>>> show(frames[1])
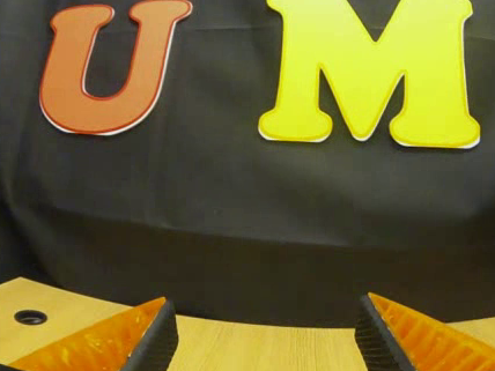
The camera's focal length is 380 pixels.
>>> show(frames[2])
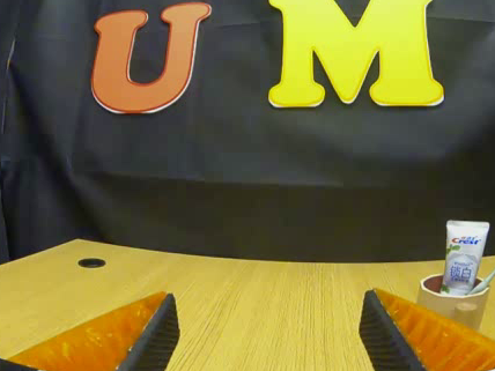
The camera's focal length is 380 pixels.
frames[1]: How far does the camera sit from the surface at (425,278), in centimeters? 50.4
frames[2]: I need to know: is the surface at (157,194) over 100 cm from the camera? Nope.
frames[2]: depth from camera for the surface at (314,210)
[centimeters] 63.5
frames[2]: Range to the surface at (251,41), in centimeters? 62.7
